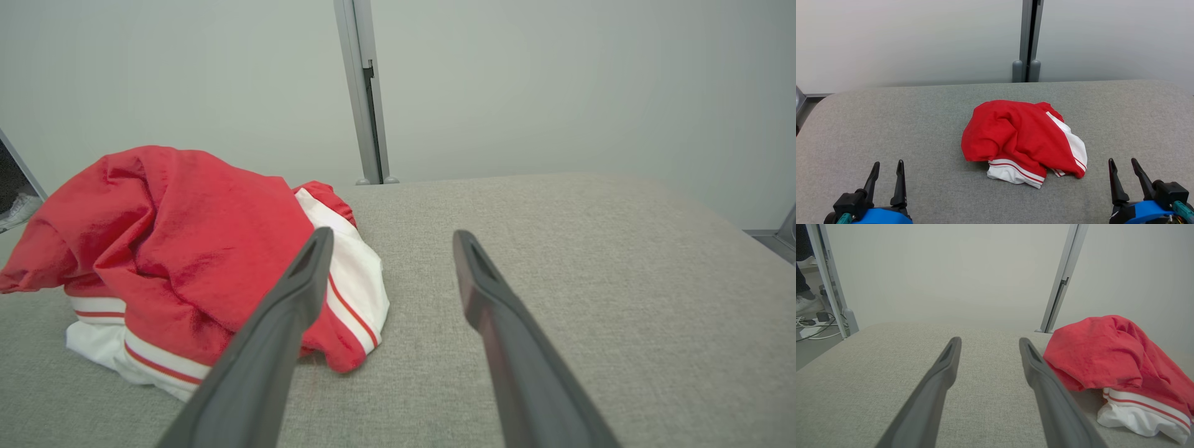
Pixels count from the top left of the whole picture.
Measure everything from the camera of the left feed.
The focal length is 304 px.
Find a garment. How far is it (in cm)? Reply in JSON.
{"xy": [187, 243], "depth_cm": 20.3}
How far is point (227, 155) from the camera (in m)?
0.73
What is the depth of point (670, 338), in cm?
19.0
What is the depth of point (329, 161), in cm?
72.3
